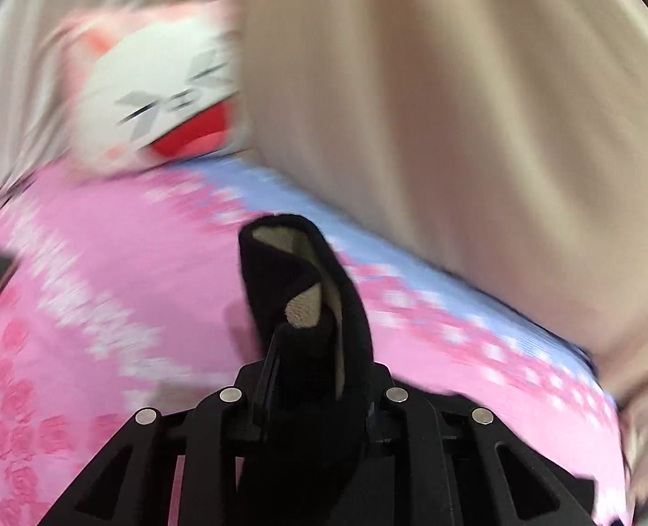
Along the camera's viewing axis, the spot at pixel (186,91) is 37.0 cm out.
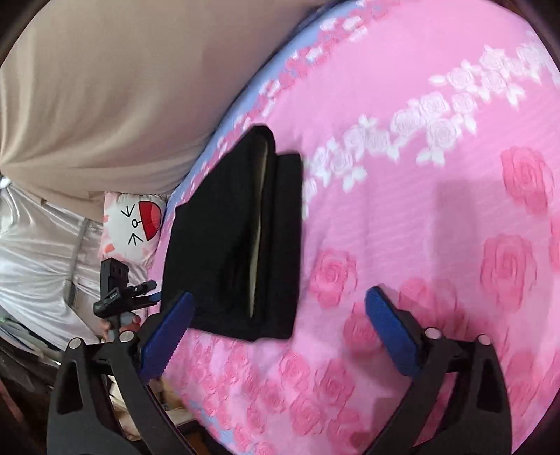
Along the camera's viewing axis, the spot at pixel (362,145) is 16.0 cm out.
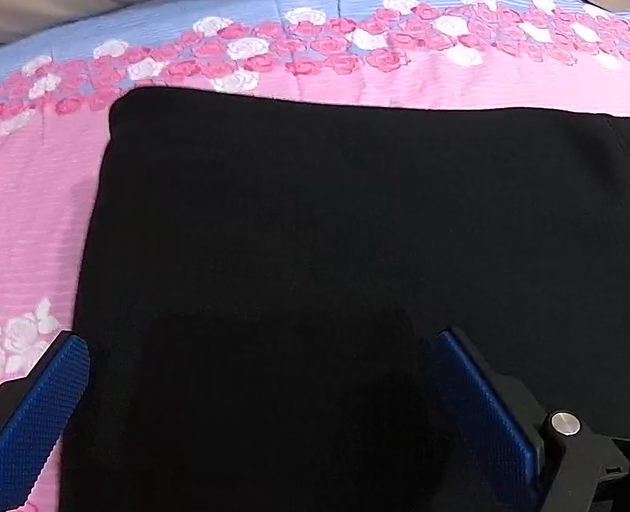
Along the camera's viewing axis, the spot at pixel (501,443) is 7.7 cm out.
